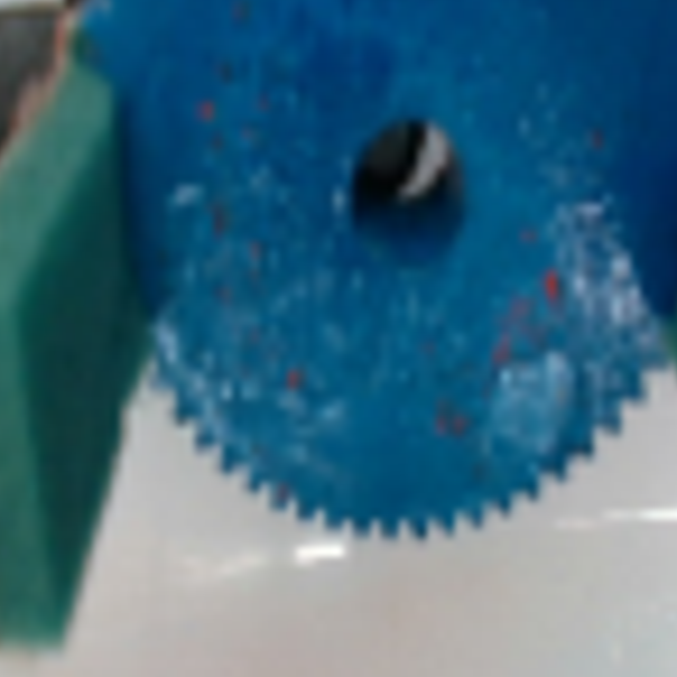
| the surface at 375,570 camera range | 0.431 metres |
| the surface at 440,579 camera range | 0.432 metres |
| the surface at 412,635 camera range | 0.439 metres |
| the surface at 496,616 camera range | 0.438 metres |
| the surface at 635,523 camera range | 0.439 metres |
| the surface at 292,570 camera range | 0.433 metres |
